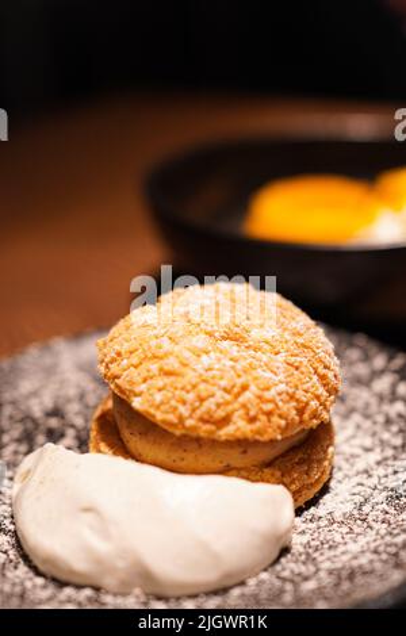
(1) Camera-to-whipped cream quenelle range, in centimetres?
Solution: 30.5 cm
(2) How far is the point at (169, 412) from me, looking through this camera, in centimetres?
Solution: 32.2 cm
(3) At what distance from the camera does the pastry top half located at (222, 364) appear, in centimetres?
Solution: 32.8 cm
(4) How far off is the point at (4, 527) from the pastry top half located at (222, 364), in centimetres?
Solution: 7.2 cm
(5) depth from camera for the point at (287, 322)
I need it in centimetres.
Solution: 35.2 cm
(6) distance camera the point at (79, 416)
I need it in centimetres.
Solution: 39.4 cm
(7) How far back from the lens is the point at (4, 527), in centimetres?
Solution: 33.3 cm
